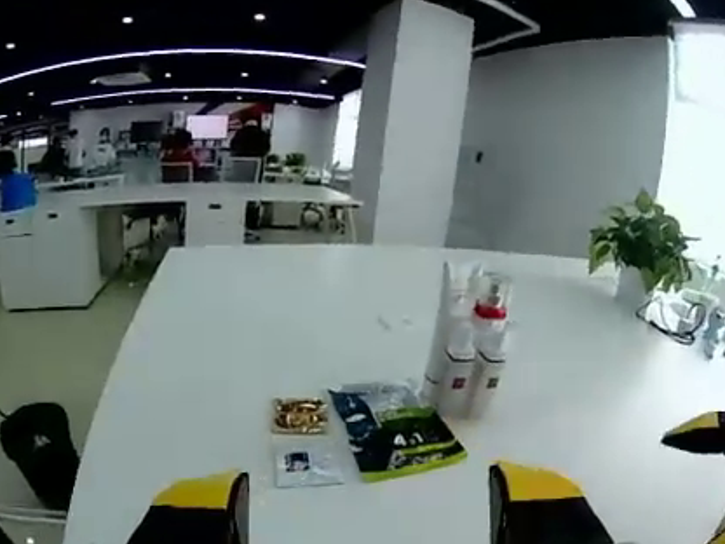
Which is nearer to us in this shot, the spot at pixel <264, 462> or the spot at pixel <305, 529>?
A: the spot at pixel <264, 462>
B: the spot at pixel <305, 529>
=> B
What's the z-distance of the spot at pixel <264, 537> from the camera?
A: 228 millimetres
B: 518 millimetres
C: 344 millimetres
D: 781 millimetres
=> A
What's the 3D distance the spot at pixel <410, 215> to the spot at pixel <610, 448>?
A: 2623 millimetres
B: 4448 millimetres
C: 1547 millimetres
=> A
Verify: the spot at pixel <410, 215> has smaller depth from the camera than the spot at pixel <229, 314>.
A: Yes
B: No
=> B
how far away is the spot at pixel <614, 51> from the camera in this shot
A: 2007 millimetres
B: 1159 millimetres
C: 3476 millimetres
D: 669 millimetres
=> A
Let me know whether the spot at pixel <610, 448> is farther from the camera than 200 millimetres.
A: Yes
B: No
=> A
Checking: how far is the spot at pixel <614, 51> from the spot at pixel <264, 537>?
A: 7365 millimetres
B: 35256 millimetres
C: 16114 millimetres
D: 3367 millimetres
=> D
